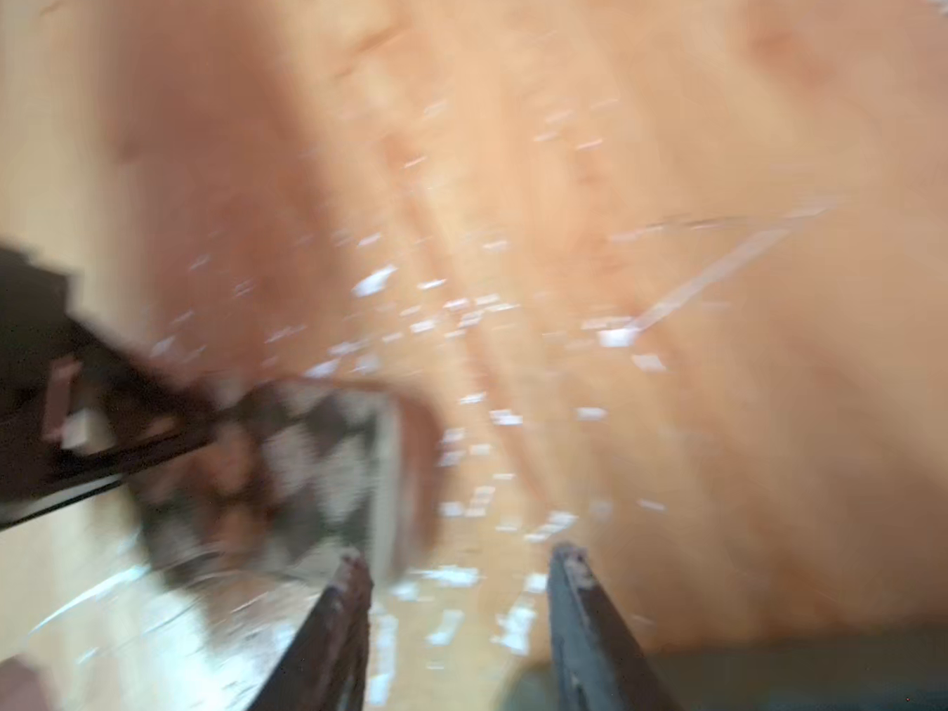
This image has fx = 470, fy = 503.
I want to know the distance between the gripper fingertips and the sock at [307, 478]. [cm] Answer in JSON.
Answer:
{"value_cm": 15.1}
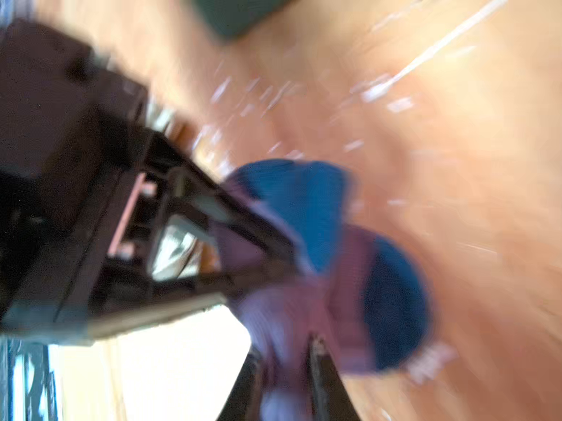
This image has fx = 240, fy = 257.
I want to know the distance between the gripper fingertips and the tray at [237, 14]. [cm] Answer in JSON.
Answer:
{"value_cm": 24.9}
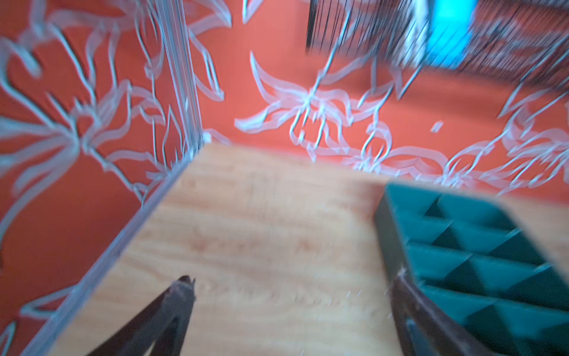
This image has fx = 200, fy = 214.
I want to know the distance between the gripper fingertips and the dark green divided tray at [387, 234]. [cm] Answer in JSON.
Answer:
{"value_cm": 31.8}
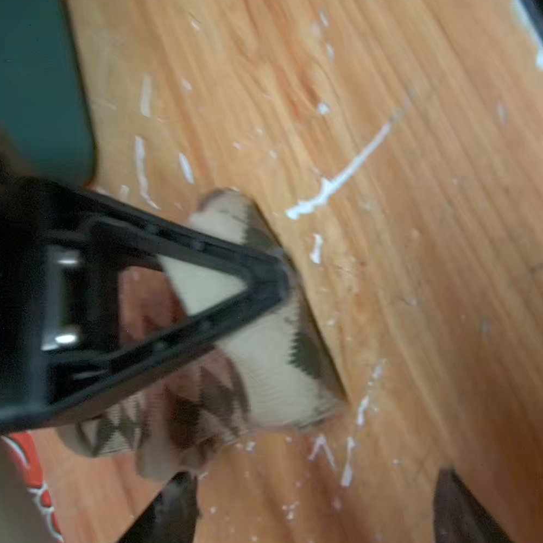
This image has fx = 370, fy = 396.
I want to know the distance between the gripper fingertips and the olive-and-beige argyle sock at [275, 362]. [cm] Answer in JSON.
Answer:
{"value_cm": 4.2}
